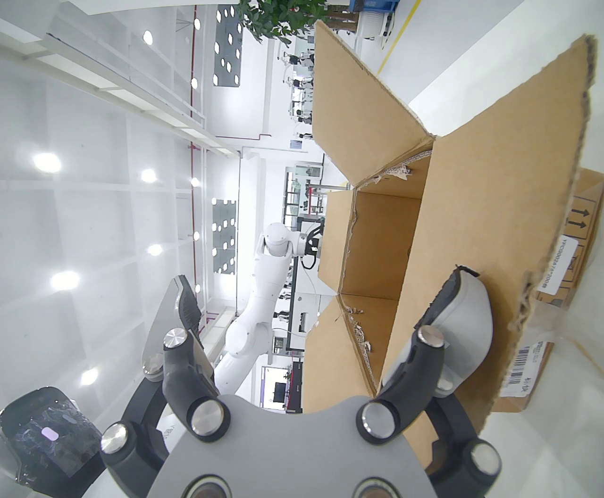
As for pixel [426, 90] and pixel [74, 179], the farther away is pixel [74, 179].
The depth at pixel [205, 138] is 16 feet.
The distance from the camera to pixel [128, 359] is 14 feet.
Between pixel [523, 163] and pixel [70, 78], the nearer to the camera turns out to be pixel [523, 163].
The straight-line distance between pixel [194, 225] and pixel [74, 179] is 9 feet.
From the lens, pixel [194, 225] is about 19 feet away.
